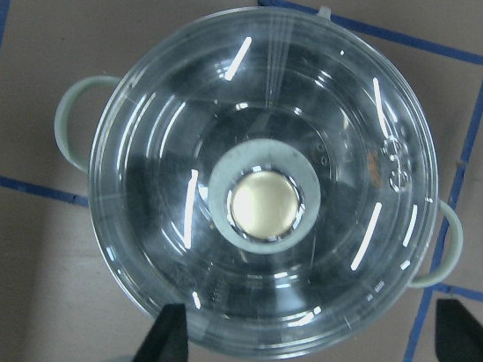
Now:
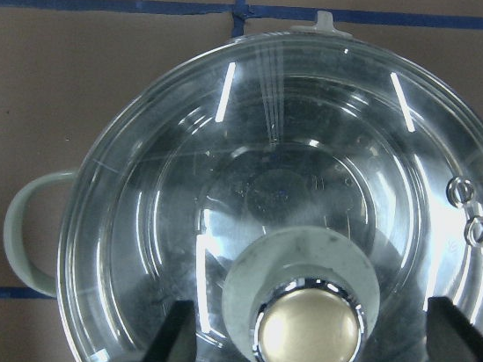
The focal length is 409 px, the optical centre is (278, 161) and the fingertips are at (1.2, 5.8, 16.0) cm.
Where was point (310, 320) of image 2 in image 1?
[267, 192]
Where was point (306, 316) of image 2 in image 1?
[265, 189]
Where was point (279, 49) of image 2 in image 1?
[290, 21]
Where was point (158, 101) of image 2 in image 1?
[192, 38]
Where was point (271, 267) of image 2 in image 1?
[249, 164]
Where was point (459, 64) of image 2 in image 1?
[428, 81]
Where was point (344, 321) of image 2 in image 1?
[291, 200]
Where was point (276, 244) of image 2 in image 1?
[256, 149]
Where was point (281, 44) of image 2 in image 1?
[292, 18]
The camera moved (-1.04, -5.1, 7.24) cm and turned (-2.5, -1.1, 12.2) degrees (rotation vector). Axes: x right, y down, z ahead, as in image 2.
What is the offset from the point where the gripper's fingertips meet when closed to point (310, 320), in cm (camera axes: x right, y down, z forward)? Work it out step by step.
In image 1: (267, 192)
Lens distortion: small
Without the rotation = (267, 192) rotated by (2.5, 1.1, -12.2) degrees = (280, 175)
Parallax in y = 175 − 320 = -145 px
Pixels from centre = 175 − 161 = 14 px
Depth = (focal length × move down − pixels from centre × move ahead) / parallax = (409 × (-5.1) − 14 × 7.24) / (-145) = (-2085.9 − 101.36) / (-145) = -2187.26 / (-145) = 15.1 cm
Right of the camera = (x − centre x) × depth / focal length = (310 − 278) × 15.1 / 409 = 1.2 cm
Down from the camera = (y − centre y) × depth / focal length = (320 − 161) × 15.1 / 409 = 5.9 cm
Offset = (right, down, depth) − fingertips = (1.2, 5.9, 15.1) − (1.2, 5.8, 16.0) = (0.0, 0.1, -0.9) cm
Between the fingers? yes
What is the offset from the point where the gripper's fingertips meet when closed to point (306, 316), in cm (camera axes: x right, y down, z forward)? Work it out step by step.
In image 1: (265, 189)
Lens distortion: small
Without the rotation = (265, 189) rotated by (2.5, 1.1, -12.2) degrees = (277, 173)
Parallax in y = 173 − 316 = -143 px
Pixels from centre = 173 − 161 = 12 px
Depth = (focal length × move down − pixels from centre × move ahead) / parallax = (409 × (-5.1) − 12 × 7.24) / (-143) = (-2085.9 − 86.88) / (-143) = -2172.78 / (-143) = 15.2 cm
Right of the camera = (x − centre x) × depth / focal length = (306 − 278) × 15.2 / 409 = 1.0 cm
Down from the camera = (y − centre y) × depth / focal length = (316 − 161) × 15.2 / 409 = 5.8 cm
Offset = (right, down, depth) − fingertips = (1.0, 5.8, 15.2) − (1.2, 5.8, 16.0) = (-0.2, 0.0, -0.8) cm
Between the fingers? yes
